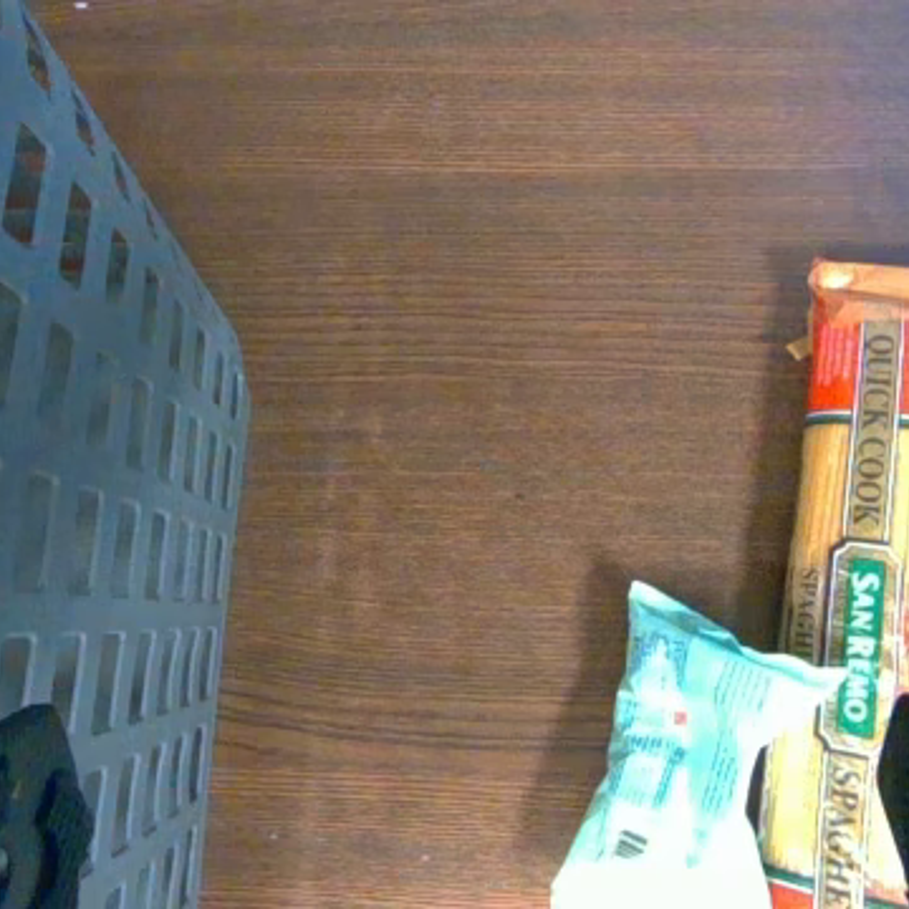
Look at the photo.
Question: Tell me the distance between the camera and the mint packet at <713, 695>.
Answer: Around 30.9 centimetres

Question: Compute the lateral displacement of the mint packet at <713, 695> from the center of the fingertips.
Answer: 8.7 centimetres to the right

